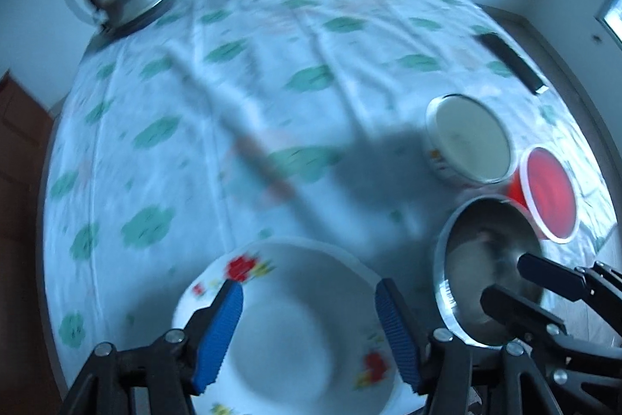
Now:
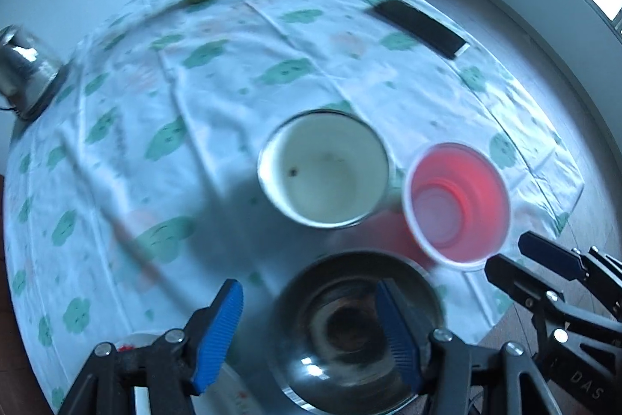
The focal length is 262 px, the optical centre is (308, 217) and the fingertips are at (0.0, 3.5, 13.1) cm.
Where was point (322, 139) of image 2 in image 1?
[458, 121]
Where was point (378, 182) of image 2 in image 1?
[501, 163]
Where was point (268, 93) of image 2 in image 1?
[408, 73]
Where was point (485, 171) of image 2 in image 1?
[564, 179]
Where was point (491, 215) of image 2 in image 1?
[564, 212]
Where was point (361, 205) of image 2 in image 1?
[485, 176]
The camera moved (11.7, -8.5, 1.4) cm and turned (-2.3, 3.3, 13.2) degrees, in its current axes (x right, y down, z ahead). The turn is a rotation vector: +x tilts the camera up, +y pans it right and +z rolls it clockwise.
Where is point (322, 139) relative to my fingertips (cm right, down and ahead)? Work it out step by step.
In image 1: (458, 121)
Lens distortion: too large to triangulate
Estimated depth ~ 24.6 cm
Right of the camera ~ 1.4 cm
Down from the camera ~ -7.5 cm
Offset = (right, down, depth) - fingertips = (1.4, -7.5, 24.6) - (0.0, 3.5, 13.1) = (1.4, -11.0, 11.5) cm
If I closed now, would that point be between the fingertips? no
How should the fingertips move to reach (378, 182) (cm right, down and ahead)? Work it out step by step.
In image 1: (501, 163)
Lens distortion: too large to triangulate
Estimated depth ~ 21.7 cm
Right of the camera ~ 6.0 cm
Down from the camera ~ -2.9 cm
Offset = (right, down, depth) - fingertips = (6.0, -2.9, 21.7) - (0.0, 3.5, 13.1) = (6.0, -6.4, 8.6) cm
If I closed now, would that point be between the fingertips? no
